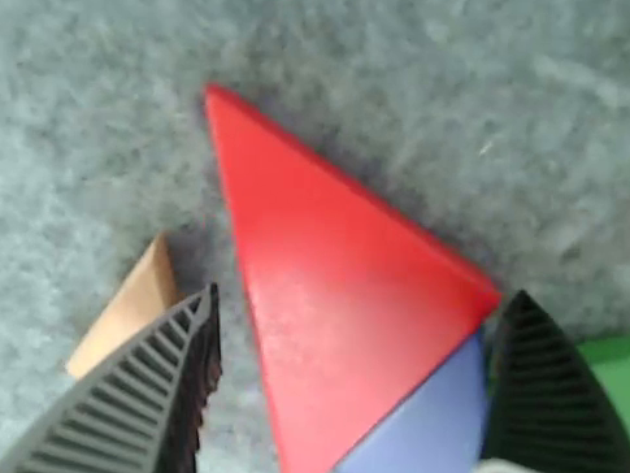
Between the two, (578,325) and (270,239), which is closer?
(270,239)

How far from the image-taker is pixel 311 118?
0.113m

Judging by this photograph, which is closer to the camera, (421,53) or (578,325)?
(421,53)

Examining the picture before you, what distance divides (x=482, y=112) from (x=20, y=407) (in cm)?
12.2

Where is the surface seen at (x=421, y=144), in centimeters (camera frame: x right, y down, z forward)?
(2.1, -1.8, 11.6)

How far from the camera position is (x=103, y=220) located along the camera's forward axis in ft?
0.389

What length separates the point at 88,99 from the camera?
0.359ft

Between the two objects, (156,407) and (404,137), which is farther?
(404,137)

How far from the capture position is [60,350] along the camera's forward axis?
13.0 cm

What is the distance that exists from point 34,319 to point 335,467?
0.076m

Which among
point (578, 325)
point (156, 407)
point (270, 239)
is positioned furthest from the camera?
point (578, 325)

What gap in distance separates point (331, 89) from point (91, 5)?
4.6cm

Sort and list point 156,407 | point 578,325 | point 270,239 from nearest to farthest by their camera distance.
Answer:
point 156,407 < point 270,239 < point 578,325

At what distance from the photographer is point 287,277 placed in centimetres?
11.4

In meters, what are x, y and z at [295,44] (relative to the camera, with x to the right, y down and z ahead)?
(-0.004, -0.035, 0.107)

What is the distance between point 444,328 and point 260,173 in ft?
0.159

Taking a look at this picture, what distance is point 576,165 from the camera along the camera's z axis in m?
0.119

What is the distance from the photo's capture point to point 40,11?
10.3 centimetres

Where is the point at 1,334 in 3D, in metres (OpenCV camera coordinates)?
(-0.070, 0.022, 0.128)

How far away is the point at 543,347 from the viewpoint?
105 millimetres

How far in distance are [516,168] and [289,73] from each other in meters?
0.048

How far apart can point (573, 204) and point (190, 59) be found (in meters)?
0.081

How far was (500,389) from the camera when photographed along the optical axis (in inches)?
3.77
